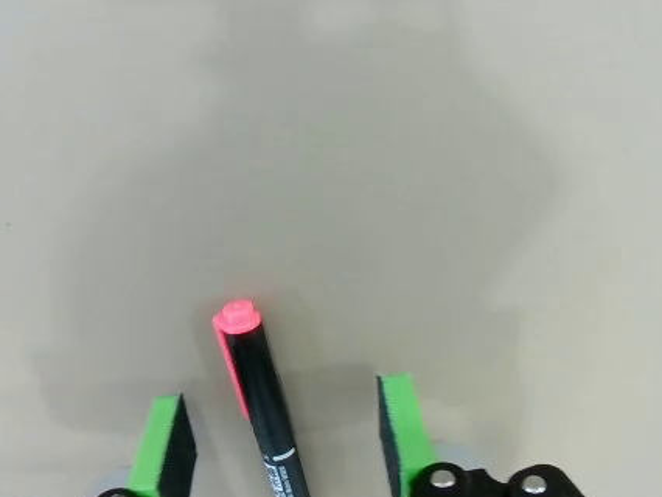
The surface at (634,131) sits 14 cm from the camera.
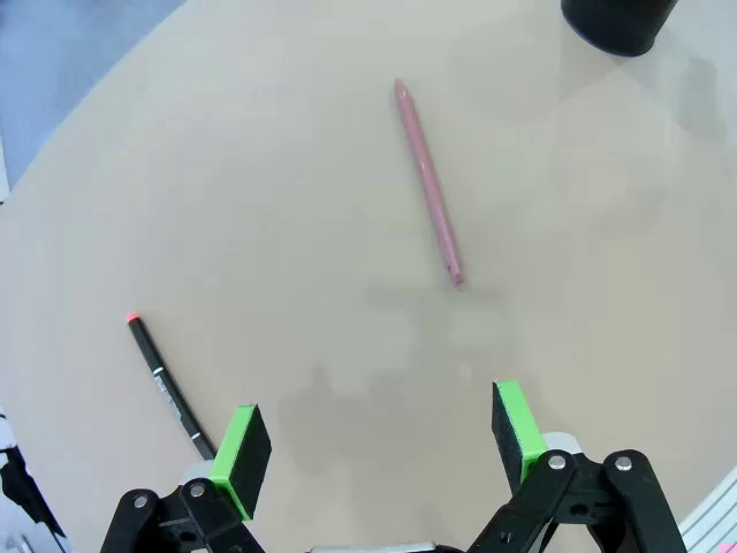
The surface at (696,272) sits 22 cm from the camera.
